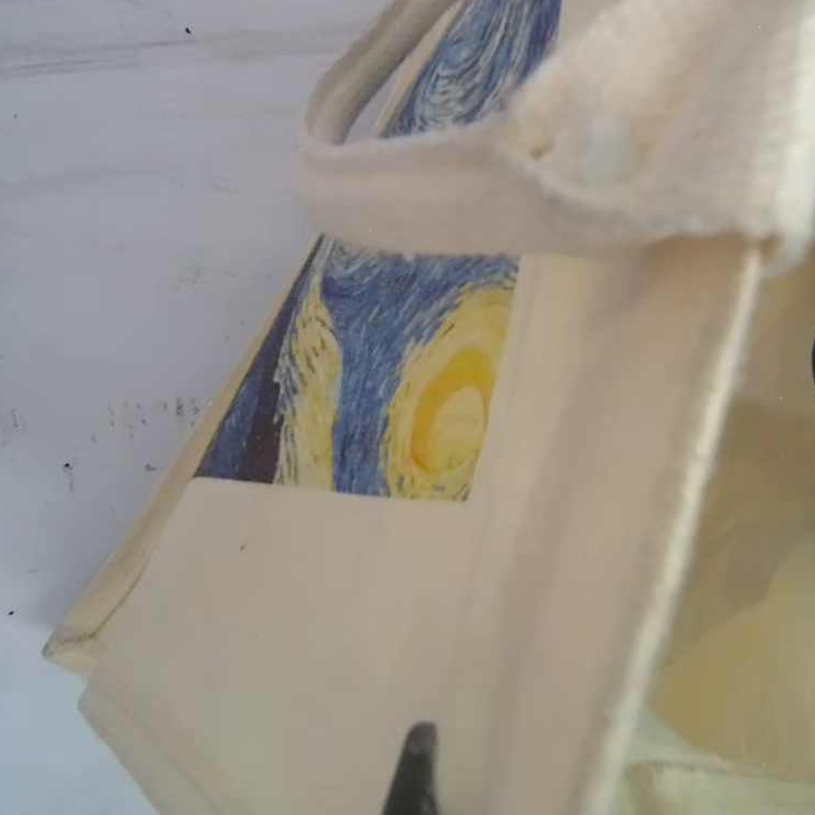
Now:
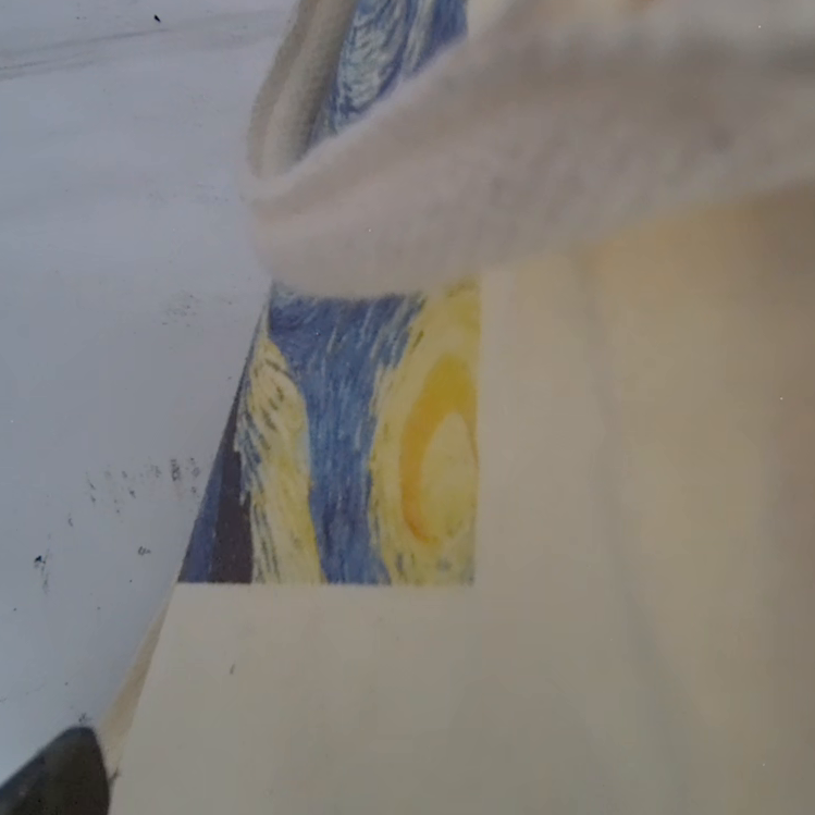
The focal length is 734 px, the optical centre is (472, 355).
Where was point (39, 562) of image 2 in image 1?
[66, 467]
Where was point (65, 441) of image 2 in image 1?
[92, 375]
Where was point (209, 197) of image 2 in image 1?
[221, 186]
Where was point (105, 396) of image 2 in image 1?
[125, 342]
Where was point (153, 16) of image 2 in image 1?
[184, 28]
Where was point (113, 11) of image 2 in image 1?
[151, 21]
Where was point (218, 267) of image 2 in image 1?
[224, 245]
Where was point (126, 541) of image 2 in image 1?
[136, 459]
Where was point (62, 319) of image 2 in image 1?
[95, 276]
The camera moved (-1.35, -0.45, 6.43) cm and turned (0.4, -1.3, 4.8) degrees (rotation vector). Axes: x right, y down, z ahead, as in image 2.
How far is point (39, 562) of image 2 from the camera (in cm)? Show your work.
Same point in image 1: (66, 467)
Lens distortion: small, but non-square pixels can throw off triangulation
Depth by eye ≈ 23.9 cm
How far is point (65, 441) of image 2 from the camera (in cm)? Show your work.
Same point in image 1: (92, 375)
Lens distortion: small
Corrected for the turn = (92, 375) rotated by (-0.4, 1.3, -4.8) degrees = (116, 411)
Shift in x = 116 - 65 = 51 px
Pixels from centre = 116 - 472 = -356 px
Depth = (focal length * move right - pixels from centre * move ahead) / shift = (734 * (-1.35) - (-356) * 6.43) / 51 = (-990.9 - (-2289.08)) / 51 = 1298.18 / 51 = 25.5 cm
